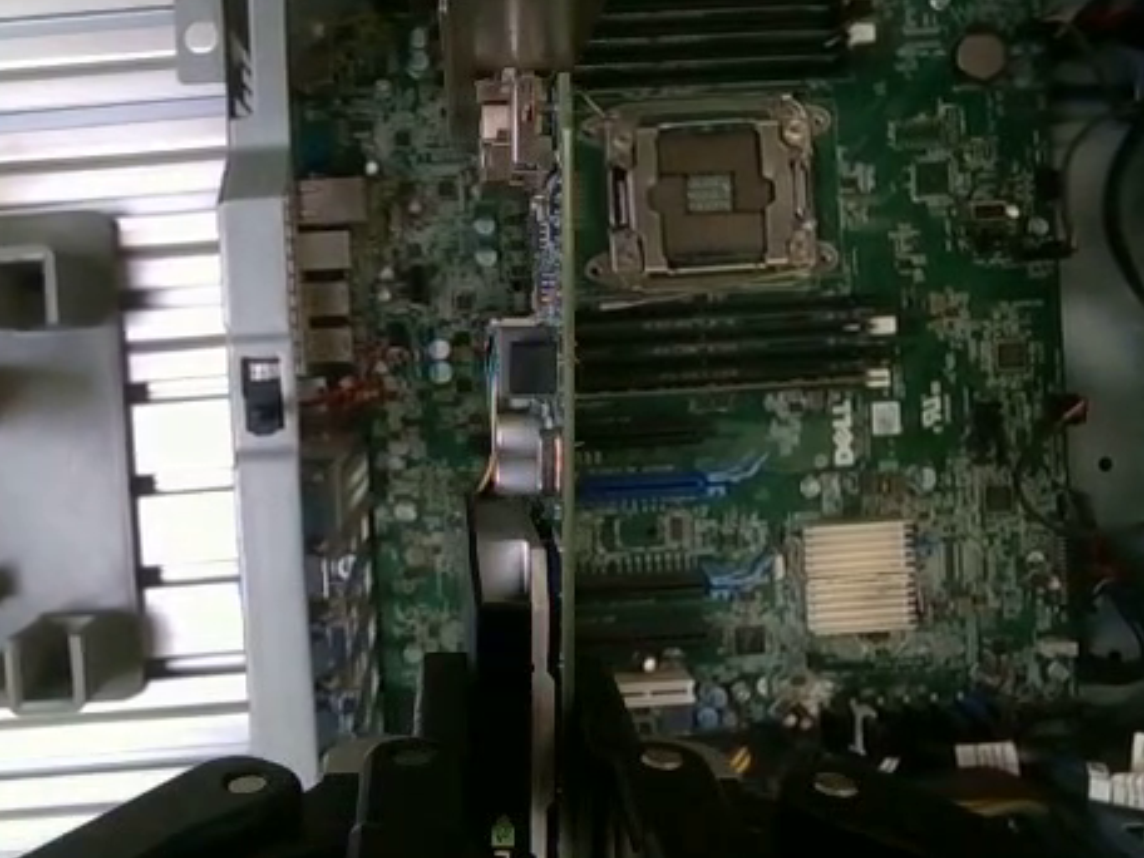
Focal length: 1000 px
[request] Is the part of the motherboard seen at (791, 314) lost if only the left half of the frame is kept?
[reply] yes
[request] For a narrow frame that holds only half the photo, left or right, which half should go in so the part of the motherboard seen at (791, 314) is excluded?
[reply] left
